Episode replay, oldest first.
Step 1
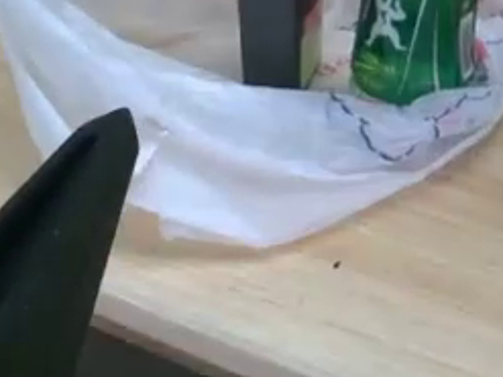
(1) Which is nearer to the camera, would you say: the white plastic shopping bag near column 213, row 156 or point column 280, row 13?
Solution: white plastic shopping bag near column 213, row 156
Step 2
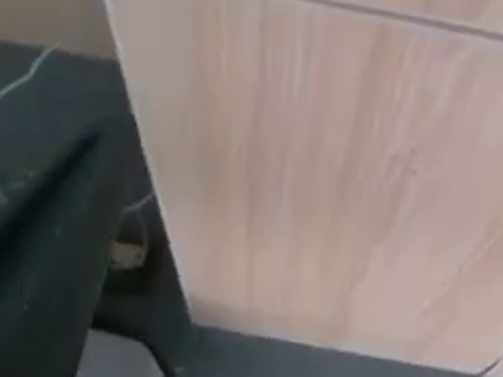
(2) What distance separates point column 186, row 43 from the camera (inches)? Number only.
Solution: 19.5
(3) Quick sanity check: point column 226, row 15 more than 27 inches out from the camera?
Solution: Nope
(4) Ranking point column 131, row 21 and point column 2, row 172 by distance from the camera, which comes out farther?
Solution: point column 2, row 172
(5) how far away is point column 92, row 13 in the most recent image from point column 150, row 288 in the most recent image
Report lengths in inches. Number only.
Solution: 19.4
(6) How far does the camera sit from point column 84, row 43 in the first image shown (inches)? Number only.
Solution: 12.3
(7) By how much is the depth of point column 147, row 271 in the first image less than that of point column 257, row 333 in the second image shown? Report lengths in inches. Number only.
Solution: 30.4
